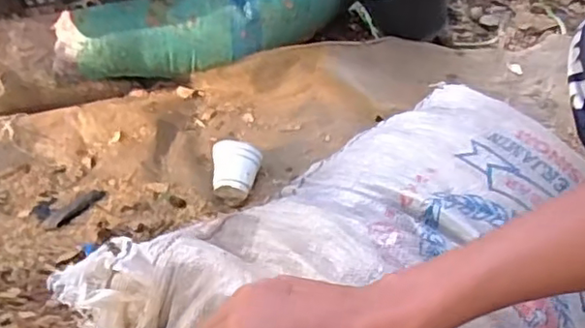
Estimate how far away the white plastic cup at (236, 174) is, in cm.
91.3
